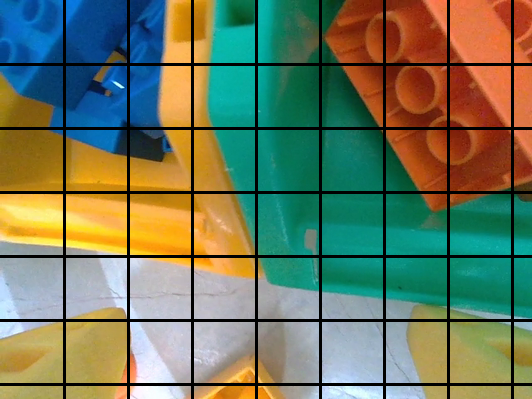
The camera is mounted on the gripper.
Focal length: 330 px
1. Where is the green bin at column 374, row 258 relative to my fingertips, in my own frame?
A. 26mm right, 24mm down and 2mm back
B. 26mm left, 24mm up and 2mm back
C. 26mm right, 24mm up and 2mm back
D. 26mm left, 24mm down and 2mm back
C
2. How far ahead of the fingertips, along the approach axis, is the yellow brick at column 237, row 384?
10mm
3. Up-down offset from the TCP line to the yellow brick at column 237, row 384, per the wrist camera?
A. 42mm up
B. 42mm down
B
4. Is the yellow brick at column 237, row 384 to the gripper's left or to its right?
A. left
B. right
A
